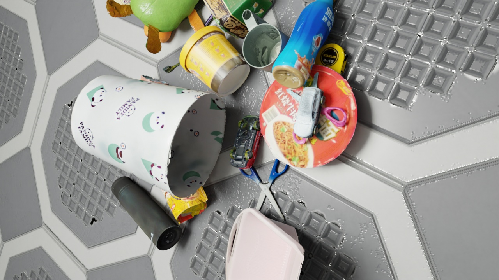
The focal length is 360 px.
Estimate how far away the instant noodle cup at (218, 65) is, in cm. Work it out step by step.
Opposite edges: (190, 36), (240, 86)
True size across the view ≈ 15.4 cm
Size in the image = √((240 − 190)² + (86 − 36)²) = 71 px
Depth = focal length × true size ÷ size in the image = 360 × 15.4 ÷ 71 = 78.1 cm
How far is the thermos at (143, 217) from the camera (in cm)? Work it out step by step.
Opposite edges: (117, 178), (175, 244)
True size across the view ≈ 22.1 cm
Size in the image = √((175 − 117)² + (244 − 178)²) = 88 px
Depth = focal length × true size ÷ size in the image = 360 × 22.1 ÷ 88 = 90.4 cm
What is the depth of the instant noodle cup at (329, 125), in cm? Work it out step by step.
Opposite edges: (314, 65), (314, 167)
True size across the view ≈ 19.6 cm
Size in the image = 167 − 65 = 102 px
Depth = focal length × true size ÷ size in the image = 360 × 19.6 ÷ 102 = 69.2 cm
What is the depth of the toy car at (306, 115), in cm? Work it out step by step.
Opposite edges: (314, 87), (303, 137)
True size across the view ≈ 8.9 cm
Size in the image = √((314 − 303)² + (137 − 87)²) = 51 px
Depth = focal length × true size ÷ size in the image = 360 × 8.9 ÷ 51 = 62.8 cm
